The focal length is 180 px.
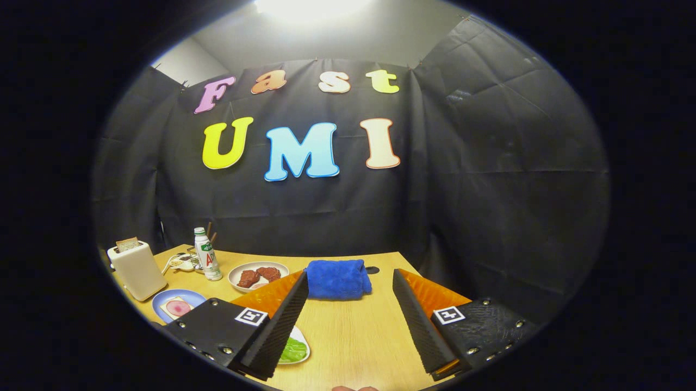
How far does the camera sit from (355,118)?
628 millimetres

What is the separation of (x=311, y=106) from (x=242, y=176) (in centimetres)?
44.5

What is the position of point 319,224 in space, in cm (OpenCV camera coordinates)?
(-12.8, 9.4, 66.8)

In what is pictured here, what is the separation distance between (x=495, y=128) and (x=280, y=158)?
81.0 centimetres

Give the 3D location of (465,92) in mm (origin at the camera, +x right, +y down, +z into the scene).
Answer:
(371, -418, 385)

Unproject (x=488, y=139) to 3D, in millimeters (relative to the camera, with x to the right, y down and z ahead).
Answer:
(465, -249, 445)

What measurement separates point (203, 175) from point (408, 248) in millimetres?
1034

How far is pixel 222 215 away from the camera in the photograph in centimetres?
64.7

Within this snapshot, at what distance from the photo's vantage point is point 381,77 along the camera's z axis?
510 millimetres

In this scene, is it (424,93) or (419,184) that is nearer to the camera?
(424,93)

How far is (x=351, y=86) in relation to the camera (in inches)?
22.46

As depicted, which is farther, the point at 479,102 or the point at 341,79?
the point at 341,79

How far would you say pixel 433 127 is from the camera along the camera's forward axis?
0.55 meters

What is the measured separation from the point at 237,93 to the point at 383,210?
98.8 cm

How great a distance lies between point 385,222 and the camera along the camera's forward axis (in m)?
0.68

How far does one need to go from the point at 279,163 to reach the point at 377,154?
384mm

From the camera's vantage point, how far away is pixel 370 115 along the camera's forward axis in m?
0.61

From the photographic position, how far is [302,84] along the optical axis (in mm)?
602

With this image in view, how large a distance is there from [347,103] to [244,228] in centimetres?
73.0

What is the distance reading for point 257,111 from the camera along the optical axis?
2.074 feet

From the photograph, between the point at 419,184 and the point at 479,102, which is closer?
the point at 479,102
